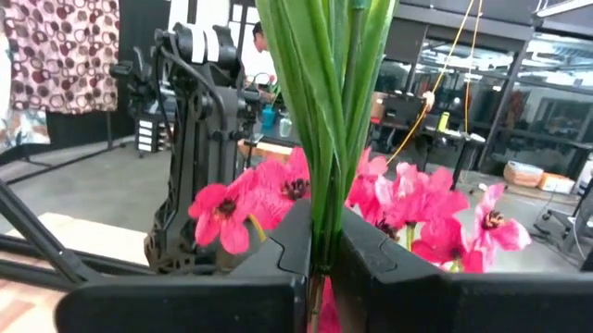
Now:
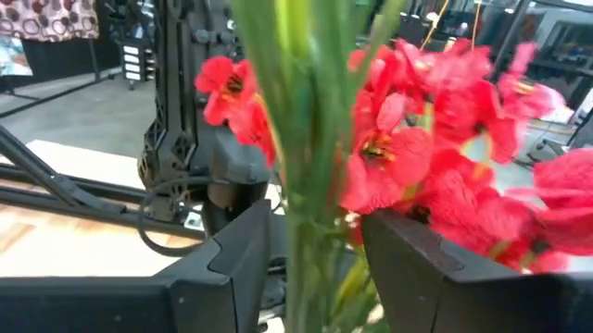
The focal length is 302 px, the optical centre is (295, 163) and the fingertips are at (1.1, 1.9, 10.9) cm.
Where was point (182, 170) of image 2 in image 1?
[188, 253]
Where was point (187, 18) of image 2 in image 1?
[205, 120]
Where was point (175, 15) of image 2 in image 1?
[195, 116]
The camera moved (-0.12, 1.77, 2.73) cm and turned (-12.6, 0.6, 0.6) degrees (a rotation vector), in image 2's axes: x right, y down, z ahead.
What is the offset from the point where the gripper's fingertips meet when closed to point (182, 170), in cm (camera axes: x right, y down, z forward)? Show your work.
Same point in image 1: (188, 253)
Lens distortion: small, but the parallax is too slight for a reliable depth
Estimated depth ≈ 31.6 cm
Right of the camera = (x - centre x) · depth / focal length = (182 - 295) · 31.6 / 302 = -11.8 cm
Down from the camera = (y - centre y) · depth / focal length = (170 - 163) · 31.6 / 302 = 0.7 cm
From the fingertips = (right, down, depth) - fingertips = (-11.8, 0.7, 31.6) - (1.1, 1.9, 10.9) = (-12.9, -1.2, 20.7) cm
If I closed now, would that point be between the fingertips? no
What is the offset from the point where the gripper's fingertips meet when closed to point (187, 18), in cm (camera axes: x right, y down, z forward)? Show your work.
Same point in image 1: (205, 120)
Lens distortion: small, but the parallax is too slight for a reliable depth
Estimated depth ≈ 27.0 cm
Right of the camera ≈ -9.7 cm
Down from the camera ≈ -13.2 cm
From the fingertips = (right, down, depth) - fingertips = (-9.7, -13.2, 27.0) - (1.1, 1.9, 10.9) = (-10.8, -15.1, 16.1) cm
If I closed now, would that point be between the fingertips? no
